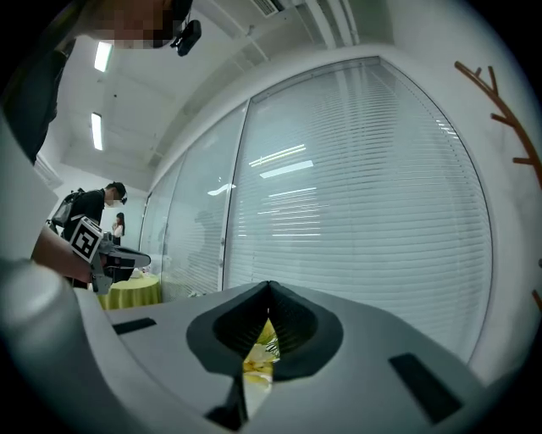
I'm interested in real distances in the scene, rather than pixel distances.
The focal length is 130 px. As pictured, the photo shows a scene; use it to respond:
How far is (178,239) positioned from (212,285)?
589mm

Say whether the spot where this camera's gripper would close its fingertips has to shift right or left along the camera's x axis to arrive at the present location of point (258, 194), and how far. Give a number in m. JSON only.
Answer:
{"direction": "left", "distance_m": 0.049}

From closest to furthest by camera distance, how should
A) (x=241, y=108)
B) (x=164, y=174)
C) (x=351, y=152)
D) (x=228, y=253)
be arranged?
(x=351, y=152), (x=228, y=253), (x=241, y=108), (x=164, y=174)

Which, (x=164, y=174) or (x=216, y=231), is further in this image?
(x=164, y=174)

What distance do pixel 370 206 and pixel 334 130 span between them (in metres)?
0.327

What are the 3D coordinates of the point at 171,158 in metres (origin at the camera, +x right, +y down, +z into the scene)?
(-1.735, -1.002, 1.774)

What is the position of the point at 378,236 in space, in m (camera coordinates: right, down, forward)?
(0.294, 0.056, 0.291)

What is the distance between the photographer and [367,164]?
0.338m

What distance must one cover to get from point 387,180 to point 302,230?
0.312 m

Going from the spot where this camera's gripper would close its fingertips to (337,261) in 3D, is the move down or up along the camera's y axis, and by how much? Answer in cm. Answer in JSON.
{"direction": "down", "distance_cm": 7.7}

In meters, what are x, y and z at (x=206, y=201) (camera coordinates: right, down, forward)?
(-0.423, -0.099, 0.772)

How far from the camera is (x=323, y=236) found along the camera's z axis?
0.375 meters

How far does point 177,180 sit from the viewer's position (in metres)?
1.254

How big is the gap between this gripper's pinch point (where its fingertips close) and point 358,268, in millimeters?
329

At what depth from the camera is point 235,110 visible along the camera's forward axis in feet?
3.039

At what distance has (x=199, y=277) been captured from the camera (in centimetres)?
66.0

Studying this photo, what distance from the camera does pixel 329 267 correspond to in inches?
13.51

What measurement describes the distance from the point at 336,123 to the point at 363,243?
0.470m

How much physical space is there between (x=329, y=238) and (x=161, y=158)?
391.3 centimetres

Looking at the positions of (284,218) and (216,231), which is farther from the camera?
(216,231)

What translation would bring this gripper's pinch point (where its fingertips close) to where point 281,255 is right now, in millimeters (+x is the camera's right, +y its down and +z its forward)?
(42, 82, 326)

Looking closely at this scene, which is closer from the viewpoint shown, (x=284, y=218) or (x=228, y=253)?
(x=284, y=218)

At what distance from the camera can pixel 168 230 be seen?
3.541 feet

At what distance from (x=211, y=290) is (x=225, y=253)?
0.232 metres

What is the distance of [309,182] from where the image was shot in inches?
17.17

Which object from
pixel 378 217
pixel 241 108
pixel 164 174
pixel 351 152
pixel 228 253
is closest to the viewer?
pixel 378 217

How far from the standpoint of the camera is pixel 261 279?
1.488ft
